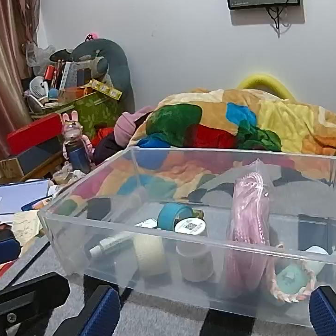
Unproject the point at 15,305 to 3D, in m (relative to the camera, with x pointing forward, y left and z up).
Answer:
(0.111, 0.075, -0.060)

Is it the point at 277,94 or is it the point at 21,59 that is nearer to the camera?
the point at 277,94

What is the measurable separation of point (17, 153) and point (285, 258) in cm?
129.5

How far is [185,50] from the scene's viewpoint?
5.635ft

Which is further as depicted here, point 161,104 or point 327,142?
point 161,104

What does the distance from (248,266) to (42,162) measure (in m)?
1.28

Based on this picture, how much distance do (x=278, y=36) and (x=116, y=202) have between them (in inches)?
59.49

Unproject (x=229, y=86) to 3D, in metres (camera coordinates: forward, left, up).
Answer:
(1.714, -0.365, 0.513)

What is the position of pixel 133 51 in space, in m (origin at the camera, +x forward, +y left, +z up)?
(1.860, 0.259, 0.811)

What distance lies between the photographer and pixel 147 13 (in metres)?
1.69

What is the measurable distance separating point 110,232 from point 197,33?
1.69 metres

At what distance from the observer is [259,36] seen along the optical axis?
4.866 ft

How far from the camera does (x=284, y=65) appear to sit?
1.50 m

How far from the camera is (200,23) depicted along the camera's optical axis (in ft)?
5.22

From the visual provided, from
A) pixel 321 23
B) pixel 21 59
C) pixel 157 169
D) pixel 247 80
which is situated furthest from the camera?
pixel 21 59

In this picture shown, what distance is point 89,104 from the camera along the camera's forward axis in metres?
1.71

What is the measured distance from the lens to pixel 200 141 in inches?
29.99

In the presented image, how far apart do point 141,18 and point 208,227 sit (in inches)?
70.57

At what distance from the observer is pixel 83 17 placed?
1.88 meters

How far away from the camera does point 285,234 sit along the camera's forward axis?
0.27 meters

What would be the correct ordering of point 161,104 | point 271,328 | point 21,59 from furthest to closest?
1. point 21,59
2. point 161,104
3. point 271,328

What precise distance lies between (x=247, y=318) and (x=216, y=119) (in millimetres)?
644

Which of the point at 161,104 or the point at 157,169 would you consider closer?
the point at 157,169
